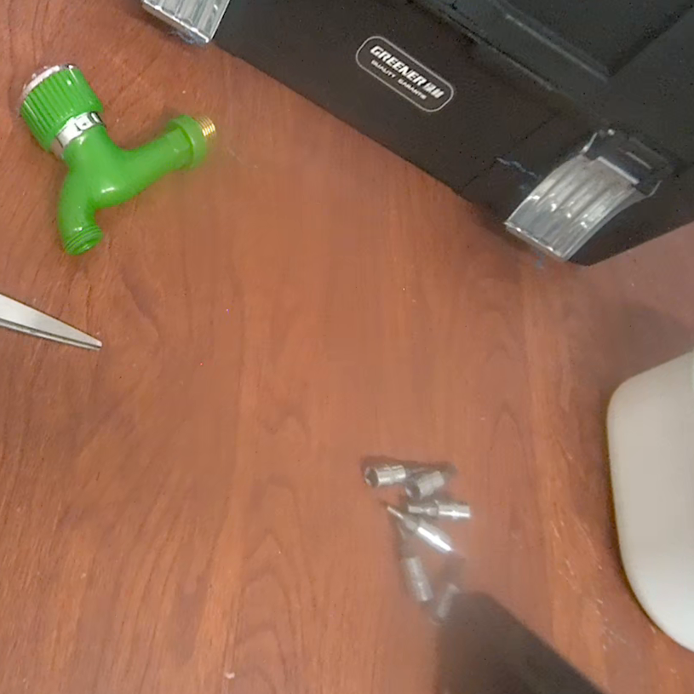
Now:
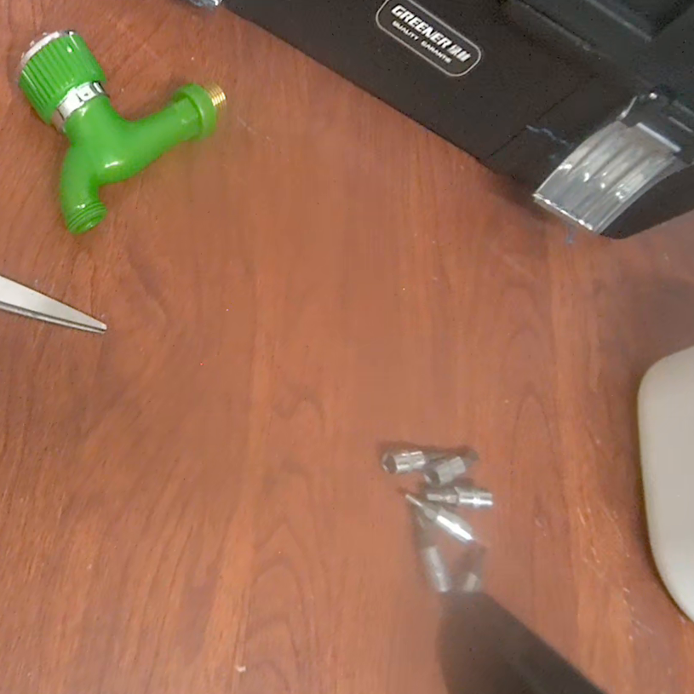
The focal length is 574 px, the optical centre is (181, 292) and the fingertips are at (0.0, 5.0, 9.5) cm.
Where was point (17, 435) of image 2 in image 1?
[15, 447]
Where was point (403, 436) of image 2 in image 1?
[384, 451]
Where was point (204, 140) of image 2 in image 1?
[195, 169]
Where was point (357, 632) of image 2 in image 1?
[341, 640]
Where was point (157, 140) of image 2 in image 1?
[150, 167]
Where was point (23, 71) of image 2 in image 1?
[24, 102]
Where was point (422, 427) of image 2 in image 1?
[403, 442]
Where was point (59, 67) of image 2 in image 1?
[59, 98]
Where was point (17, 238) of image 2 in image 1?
[16, 258]
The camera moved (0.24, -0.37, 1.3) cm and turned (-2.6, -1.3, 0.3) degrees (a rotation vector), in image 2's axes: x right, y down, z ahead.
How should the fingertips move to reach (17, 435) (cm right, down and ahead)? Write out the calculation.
In image 1: (15, 447)
Lens distortion: small
Without the rotation = (15, 447) rotated by (2.6, 1.3, -0.3) degrees = (32, 419)
Disparity in y = 419 - 435 = -16 px
Pixels from centre = 419 - 292 = 127 px
Depth = (focal length * move down - pixels from centre * move ahead) / disparity = (574 * (-0.37) - 127 * 1.3) / (-16) = (-212.38 - 165.1) / (-16) = -377.48 / (-16) = 23.6 cm
Right of the camera ≈ -6.7 cm
Down from the camera ≈ 5.5 cm
From the fingertips = (right, down, depth) - fingertips = (-6.7, 5.5, 23.6) - (0.0, 5.0, 9.5) = (-6.7, 0.5, 14.1) cm
Would closing now pinch that exact spot? no
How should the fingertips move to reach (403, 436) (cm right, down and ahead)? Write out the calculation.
In image 1: (384, 451)
Lens distortion: small
Without the rotation = (384, 451) rotated by (2.6, 1.3, -0.3) degrees = (397, 423)
Disparity in y = 423 - 436 = -13 px
Pixels from centre = 423 - 292 = 131 px
Depth = (focal length * move down - pixels from centre * move ahead) / disparity = (574 * (-0.37) - 131 * 1.3) / (-13) = (-212.38 - 170.3) / (-13) = -382.68 / (-13) = 29.4 cm
Right of the camera ≈ 11.4 cm
Down from the camera ≈ 6.9 cm
From the fingertips = (right, down, depth) - fingertips = (11.4, 6.9, 29.4) - (0.0, 5.0, 9.5) = (11.4, 1.9, 19.9) cm
Would closing now pinch that exact spot? no
